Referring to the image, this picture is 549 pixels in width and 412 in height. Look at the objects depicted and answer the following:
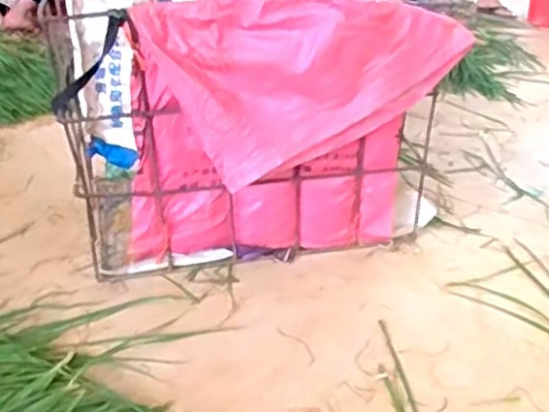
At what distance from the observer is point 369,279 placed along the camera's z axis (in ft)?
4.936

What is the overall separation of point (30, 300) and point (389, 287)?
2.529 ft

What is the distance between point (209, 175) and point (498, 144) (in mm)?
1102

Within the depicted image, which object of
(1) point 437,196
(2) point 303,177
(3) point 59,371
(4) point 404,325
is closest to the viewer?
(3) point 59,371

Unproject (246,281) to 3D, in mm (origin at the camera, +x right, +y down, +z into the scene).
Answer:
(-60, 165, 1488)

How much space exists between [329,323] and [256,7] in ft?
2.044

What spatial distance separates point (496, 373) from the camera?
1.266m

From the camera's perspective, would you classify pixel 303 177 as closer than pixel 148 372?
No

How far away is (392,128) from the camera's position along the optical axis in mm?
1481

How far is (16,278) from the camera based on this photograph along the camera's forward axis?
59.64 inches

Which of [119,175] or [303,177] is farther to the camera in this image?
[119,175]

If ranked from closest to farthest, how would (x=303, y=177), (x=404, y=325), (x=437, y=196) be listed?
(x=404, y=325)
(x=303, y=177)
(x=437, y=196)

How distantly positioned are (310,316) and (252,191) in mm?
310

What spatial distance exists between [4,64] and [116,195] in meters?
0.969

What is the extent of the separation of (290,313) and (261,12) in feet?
1.937

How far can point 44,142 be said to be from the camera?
6.955 ft

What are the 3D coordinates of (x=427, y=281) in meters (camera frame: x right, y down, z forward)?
(0.339, 0.168, 1.501)

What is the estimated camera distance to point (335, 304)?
4.665 ft

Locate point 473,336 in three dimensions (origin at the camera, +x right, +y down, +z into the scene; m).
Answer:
(0.401, 0.263, 1.349)

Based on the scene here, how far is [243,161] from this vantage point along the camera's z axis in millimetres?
1357

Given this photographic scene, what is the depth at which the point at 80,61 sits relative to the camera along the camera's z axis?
5.613ft

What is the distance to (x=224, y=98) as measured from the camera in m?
1.318
